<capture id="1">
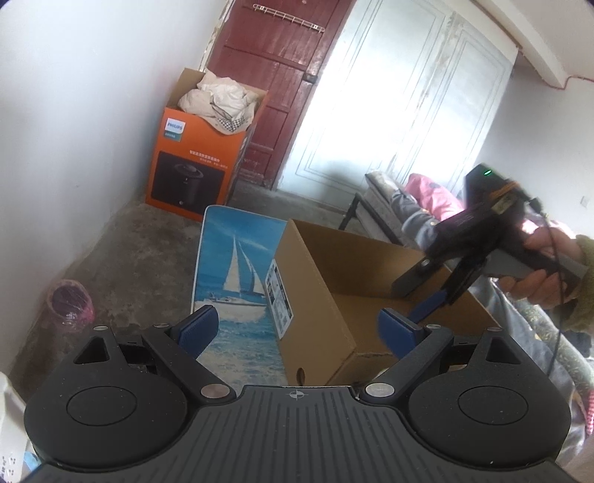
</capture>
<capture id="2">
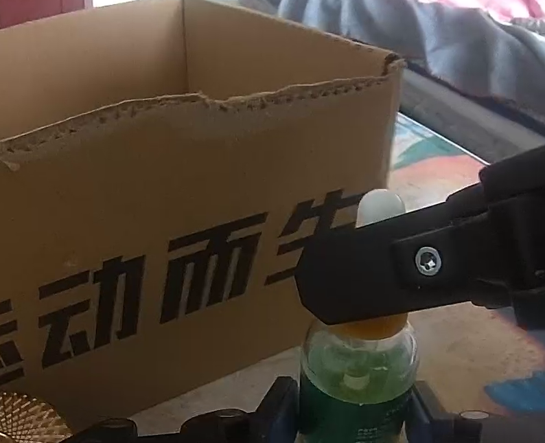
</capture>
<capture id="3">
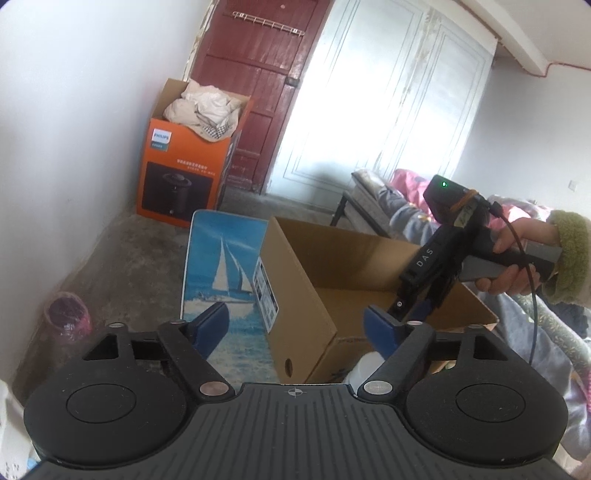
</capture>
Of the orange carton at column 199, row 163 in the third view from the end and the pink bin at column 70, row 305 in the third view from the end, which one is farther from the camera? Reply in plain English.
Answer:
Depth comparison of the pink bin at column 70, row 305 in the third view from the end and the orange carton at column 199, row 163 in the third view from the end: the farther is the orange carton.
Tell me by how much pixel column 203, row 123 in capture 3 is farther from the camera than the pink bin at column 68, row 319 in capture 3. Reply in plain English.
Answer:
Along the depth axis, pixel column 203, row 123 in capture 3 lies beyond the pink bin at column 68, row 319 in capture 3 by 0.576 m.
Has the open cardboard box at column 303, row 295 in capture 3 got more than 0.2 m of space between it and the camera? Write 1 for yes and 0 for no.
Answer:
1
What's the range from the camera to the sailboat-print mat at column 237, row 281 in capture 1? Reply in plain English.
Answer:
The sailboat-print mat at column 237, row 281 in capture 1 is at a depth of 0.395 m.
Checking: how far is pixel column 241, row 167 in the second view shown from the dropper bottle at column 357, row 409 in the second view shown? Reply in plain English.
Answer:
Going straight from pixel column 241, row 167 in the second view shown to the dropper bottle at column 357, row 409 in the second view shown covers 0.076 m.
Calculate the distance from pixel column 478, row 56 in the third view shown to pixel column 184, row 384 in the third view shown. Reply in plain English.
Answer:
The direct distance between pixel column 478, row 56 in the third view shown and pixel column 184, row 384 in the third view shown works out to 3.098 m.
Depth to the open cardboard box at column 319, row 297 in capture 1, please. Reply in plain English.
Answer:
The distance between the lens and the open cardboard box at column 319, row 297 in capture 1 is 0.255 m.
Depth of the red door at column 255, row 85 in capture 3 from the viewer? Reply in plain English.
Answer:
From the look of it, the red door at column 255, row 85 in capture 3 is 1.764 m from the camera.
